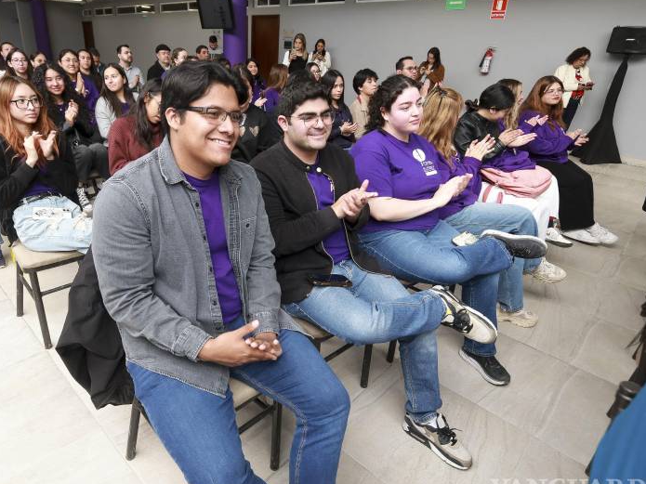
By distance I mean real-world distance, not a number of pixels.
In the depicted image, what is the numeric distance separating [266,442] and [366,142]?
1.45 meters

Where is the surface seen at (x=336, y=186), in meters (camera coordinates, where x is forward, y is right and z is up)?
(1.80, 0.05, 0.25)

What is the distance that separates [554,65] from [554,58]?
0.10 meters

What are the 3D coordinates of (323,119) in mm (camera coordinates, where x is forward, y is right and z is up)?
(1647, -6, 498)

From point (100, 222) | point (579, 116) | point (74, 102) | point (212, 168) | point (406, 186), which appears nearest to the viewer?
point (100, 222)

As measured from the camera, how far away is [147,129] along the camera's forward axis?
98.4 inches

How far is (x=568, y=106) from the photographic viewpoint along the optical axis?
6.50m

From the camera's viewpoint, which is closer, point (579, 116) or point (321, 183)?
point (321, 183)

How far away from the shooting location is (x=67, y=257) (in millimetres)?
1967

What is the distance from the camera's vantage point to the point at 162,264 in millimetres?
1194

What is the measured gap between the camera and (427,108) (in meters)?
2.70

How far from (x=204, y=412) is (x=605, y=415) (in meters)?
1.86

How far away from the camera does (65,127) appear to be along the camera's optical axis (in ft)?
10.2

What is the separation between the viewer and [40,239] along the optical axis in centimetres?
192

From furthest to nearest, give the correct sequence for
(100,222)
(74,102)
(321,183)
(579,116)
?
1. (579,116)
2. (74,102)
3. (321,183)
4. (100,222)

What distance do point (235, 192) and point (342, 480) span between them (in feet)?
3.71

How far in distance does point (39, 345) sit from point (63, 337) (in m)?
1.03

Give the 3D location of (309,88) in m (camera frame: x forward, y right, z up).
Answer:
(1.65, -0.06, 0.63)

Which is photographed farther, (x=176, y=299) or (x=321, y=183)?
(x=321, y=183)

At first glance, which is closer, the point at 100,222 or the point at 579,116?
the point at 100,222

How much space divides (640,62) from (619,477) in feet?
24.3

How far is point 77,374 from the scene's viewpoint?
1327mm

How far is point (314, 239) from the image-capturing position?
1.58 m
